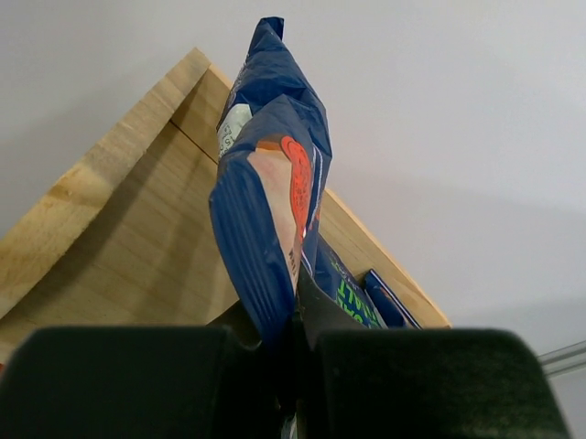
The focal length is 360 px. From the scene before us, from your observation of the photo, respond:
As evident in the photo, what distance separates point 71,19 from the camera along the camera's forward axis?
1.092 feet

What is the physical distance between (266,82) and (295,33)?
0.248 m

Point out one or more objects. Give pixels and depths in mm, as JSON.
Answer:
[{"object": "dark blue bag", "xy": [270, 210], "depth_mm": 78}]

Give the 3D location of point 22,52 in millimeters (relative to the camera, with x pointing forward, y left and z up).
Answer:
(350, 269, 169)

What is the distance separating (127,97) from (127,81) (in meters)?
0.017

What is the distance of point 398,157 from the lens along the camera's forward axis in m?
0.424

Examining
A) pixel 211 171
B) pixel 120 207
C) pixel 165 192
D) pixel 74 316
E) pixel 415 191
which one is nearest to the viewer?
pixel 74 316

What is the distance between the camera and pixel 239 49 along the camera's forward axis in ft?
1.145

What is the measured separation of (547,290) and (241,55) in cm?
58.7

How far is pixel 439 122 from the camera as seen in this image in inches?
15.61

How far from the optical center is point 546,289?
575 mm

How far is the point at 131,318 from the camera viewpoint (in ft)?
0.518

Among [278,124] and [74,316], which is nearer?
[278,124]

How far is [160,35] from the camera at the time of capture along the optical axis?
34.1 cm

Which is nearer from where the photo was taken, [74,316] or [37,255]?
[37,255]

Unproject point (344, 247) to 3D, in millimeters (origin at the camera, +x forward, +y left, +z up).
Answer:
(339, -48, -23)

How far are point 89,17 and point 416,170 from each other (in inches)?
14.93

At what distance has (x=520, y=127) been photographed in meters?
0.402
